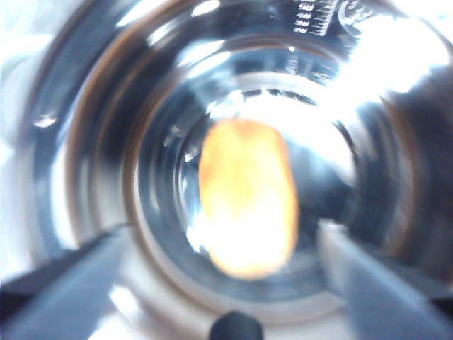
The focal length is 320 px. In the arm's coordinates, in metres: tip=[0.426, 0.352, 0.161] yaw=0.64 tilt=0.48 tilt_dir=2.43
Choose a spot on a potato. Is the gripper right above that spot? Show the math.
Potato: pixel (248, 189)
Spot straight below the gripper: (237, 225)
Error right in the picture ~ 0.005 m
Error up in the picture ~ 0.019 m
Picture right, in the arm's axes = (cos(yaw), sin(yaw)) = (cos(0.64), sin(0.64)) = (0.802, 0.597)
Picture up, in the arm's axes = (-sin(yaw), cos(yaw)) = (-0.597, 0.802)
Move = error right * picture right + error up * picture up = 0.005 * (0.802, 0.597) + 0.019 * (-0.597, 0.802) = (-0.007, 0.018) m
New position = tip + move = (0.426, 0.352) + (-0.007, 0.018) = (0.419, 0.370) m
Distance to move = sqrt((-0.007)**2 + 0.018**2) = 0.019 m
Lined up (within 0.02 m)? 0.019 < 0.02, so yes
